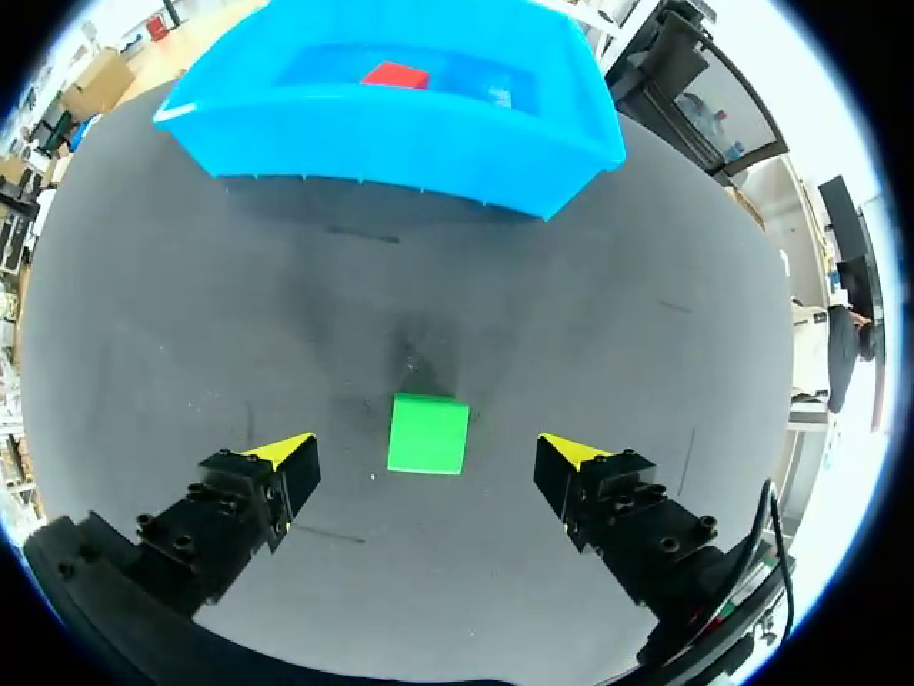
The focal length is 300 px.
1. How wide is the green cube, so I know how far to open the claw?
2.8 cm.
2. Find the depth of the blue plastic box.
11.6 cm.
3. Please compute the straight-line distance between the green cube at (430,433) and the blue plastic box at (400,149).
12.0 cm.
